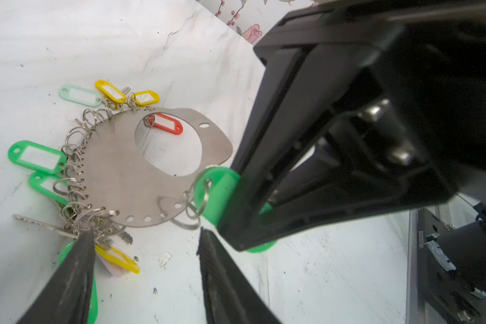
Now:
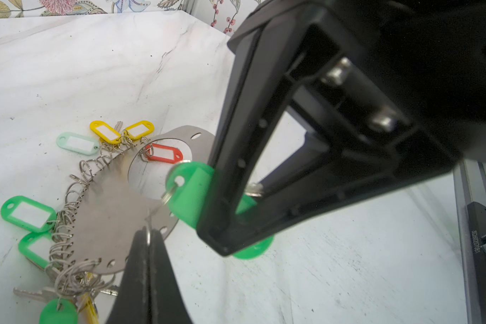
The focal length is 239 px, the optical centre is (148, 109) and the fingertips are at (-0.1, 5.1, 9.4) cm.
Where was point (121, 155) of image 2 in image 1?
[122, 113]
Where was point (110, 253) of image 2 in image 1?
[127, 209]
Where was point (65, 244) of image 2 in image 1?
[78, 186]
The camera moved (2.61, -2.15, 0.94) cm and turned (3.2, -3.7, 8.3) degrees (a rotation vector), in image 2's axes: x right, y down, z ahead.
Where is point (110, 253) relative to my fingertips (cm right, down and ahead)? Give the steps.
Match in image 1: (127, 209)
Lens distortion: small, but non-square pixels can throw off triangulation
Depth by eye ≈ 16.3 cm
Right of the camera ≈ -2.6 cm
Down from the camera ≈ 9.2 cm
Offset = (right, down, depth) − fingertips = (-2.6, 9.2, 16.3) − (-0.1, 5.1, 9.4) = (-2.5, 4.1, 6.9) cm
Between the fingers? no
